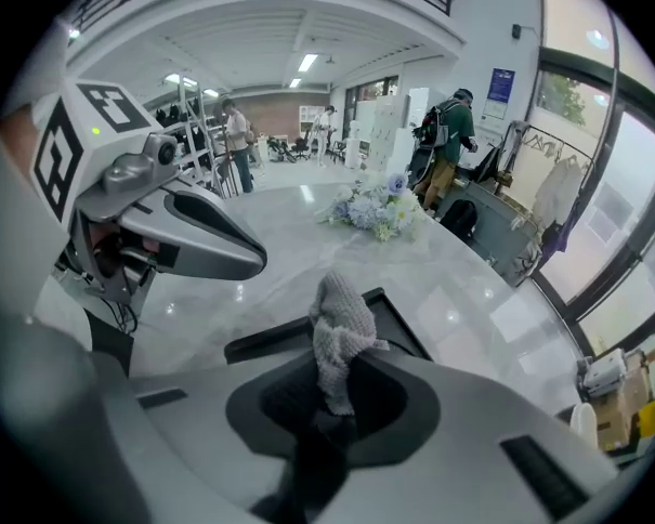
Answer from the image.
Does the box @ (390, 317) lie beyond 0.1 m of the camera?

yes

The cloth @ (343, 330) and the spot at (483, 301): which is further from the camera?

spot at (483, 301)

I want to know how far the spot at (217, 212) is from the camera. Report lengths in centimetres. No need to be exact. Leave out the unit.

12

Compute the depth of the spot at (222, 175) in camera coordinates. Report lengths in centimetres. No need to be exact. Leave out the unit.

228

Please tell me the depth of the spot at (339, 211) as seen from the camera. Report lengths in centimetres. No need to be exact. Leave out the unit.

35

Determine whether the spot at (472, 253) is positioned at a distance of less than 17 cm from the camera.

no

